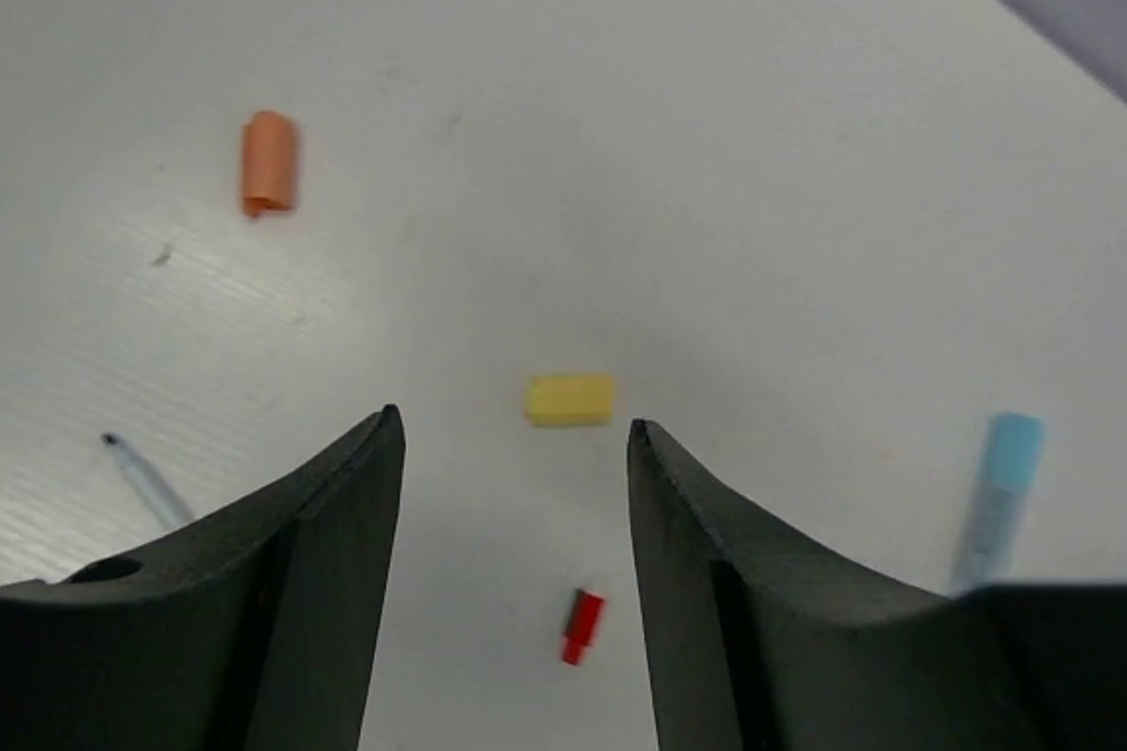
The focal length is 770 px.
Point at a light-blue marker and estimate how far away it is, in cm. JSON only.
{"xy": [1015, 440], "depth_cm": 44.0}
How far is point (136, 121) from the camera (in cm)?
33.5
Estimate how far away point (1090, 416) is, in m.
0.479
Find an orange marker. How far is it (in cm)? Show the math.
Location: (270, 140)
Edges: (270, 113), (270, 209)
Span in the image = 209 - 113 = 96 px
True span ≈ 4.2 cm
Depth = focal length · true span / span in the image = 770 · 4.2 / 96 = 33.7 cm
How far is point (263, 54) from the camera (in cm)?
35.3
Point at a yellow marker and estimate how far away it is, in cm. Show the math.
Location: (560, 397)
Edges: (527, 399), (613, 399)
Span in the image = 613 - 527 = 86 px
True span ≈ 4.3 cm
Depth = focal length · true span / span in the image = 770 · 4.3 / 86 = 38.5 cm
